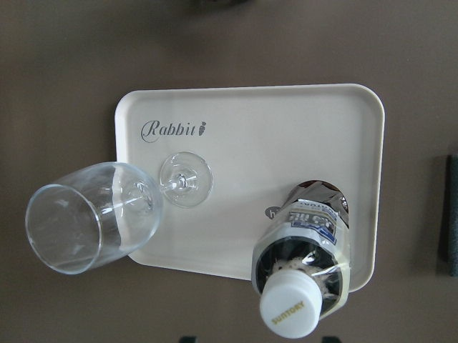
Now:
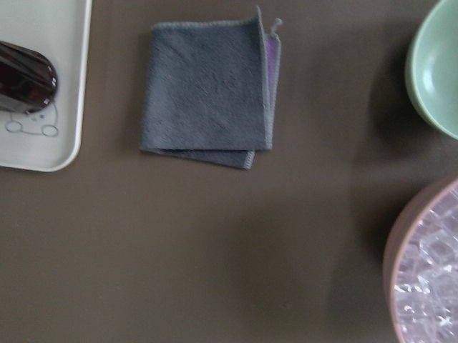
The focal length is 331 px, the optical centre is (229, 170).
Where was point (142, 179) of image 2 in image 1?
out of view
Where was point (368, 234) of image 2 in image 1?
out of view
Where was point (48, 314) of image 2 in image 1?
out of view
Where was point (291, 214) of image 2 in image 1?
out of view
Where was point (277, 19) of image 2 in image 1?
out of view
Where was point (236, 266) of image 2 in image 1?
out of view
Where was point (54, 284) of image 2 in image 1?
out of view
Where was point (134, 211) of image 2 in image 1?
out of view
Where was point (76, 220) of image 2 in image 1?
out of view
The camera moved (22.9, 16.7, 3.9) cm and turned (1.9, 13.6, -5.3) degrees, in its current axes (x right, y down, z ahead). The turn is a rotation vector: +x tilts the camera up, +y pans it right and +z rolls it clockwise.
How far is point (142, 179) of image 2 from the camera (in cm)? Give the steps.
Match in image 1: out of view, so can't triangulate
Estimated depth ≈ 33.5 cm
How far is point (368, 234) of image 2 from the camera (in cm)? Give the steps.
Match in image 1: out of view, so can't triangulate
Estimated depth ≈ 32.3 cm
